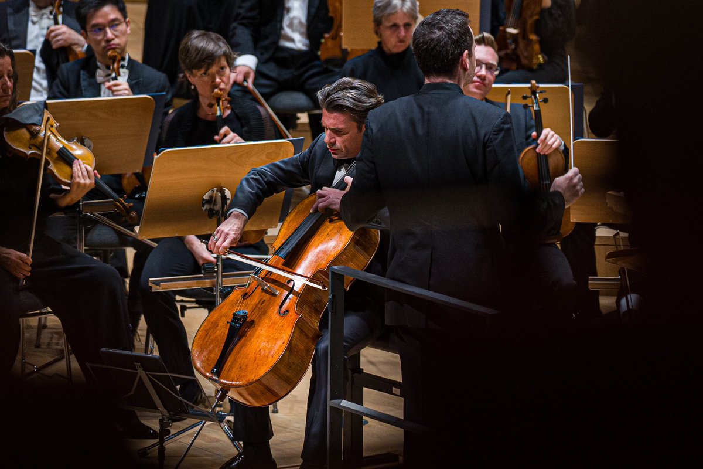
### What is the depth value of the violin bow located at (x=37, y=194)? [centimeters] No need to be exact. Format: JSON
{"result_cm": 413}

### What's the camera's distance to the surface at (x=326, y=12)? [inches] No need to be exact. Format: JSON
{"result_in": 230}

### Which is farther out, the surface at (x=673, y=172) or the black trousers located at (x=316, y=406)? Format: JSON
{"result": "black trousers located at (x=316, y=406)"}

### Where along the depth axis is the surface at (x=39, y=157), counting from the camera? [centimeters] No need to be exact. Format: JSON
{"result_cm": 418}

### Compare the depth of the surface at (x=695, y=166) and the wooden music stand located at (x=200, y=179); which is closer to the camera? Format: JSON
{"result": "surface at (x=695, y=166)"}

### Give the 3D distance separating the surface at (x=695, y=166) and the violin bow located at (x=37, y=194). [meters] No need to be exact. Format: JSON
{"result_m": 2.69}

